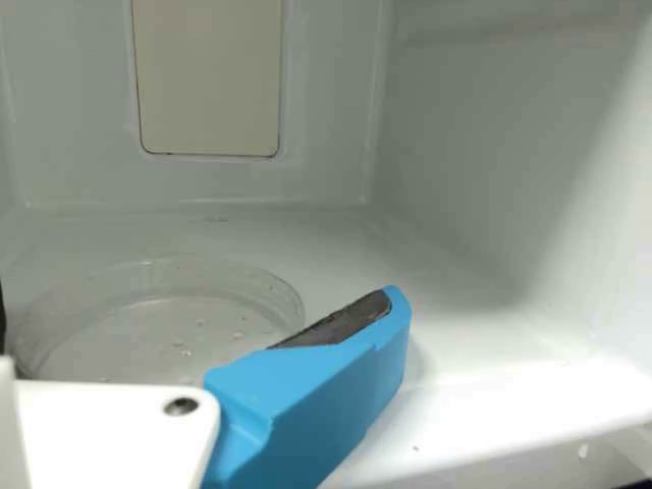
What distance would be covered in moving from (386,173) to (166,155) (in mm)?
162

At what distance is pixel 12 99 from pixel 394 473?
305mm

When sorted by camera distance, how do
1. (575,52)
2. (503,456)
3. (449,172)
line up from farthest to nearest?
(449,172), (575,52), (503,456)

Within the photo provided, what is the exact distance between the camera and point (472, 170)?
0.261 metres

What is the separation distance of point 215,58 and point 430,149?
0.507ft

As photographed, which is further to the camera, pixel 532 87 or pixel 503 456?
pixel 532 87

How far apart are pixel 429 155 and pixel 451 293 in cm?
11.2

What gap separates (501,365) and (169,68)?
0.871 ft

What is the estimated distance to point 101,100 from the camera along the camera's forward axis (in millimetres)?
297

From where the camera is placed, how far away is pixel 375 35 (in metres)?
0.329

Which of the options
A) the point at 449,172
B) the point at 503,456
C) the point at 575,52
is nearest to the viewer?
the point at 503,456

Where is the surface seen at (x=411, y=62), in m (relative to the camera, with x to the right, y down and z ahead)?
(0.058, -0.123, 0.314)

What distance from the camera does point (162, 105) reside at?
30.9 centimetres

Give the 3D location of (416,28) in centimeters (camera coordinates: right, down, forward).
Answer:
(6.0, -14.3, 30.6)

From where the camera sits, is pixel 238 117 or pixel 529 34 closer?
pixel 529 34

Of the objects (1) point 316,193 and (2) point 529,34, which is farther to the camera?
(1) point 316,193

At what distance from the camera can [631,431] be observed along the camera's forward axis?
15.4cm

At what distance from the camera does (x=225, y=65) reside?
0.311m

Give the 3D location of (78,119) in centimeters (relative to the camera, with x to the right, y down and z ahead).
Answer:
(-15.9, -8.0, 29.8)

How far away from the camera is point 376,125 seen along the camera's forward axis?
358mm

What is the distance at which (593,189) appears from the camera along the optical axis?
0.185m

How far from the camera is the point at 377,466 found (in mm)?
128

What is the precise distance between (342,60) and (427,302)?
0.197m
